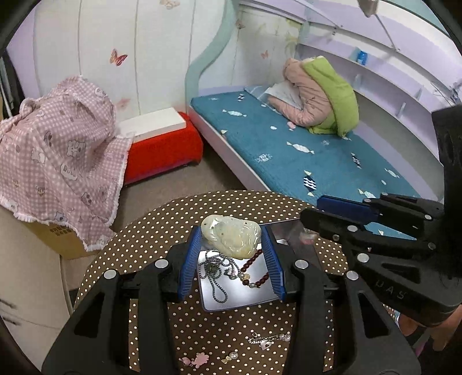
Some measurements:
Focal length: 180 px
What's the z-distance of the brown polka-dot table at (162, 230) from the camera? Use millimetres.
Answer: 260 mm
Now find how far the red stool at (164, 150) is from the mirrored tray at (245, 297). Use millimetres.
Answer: 1076 mm
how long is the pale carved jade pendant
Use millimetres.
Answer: 41 mm
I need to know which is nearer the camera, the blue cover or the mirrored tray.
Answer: the mirrored tray
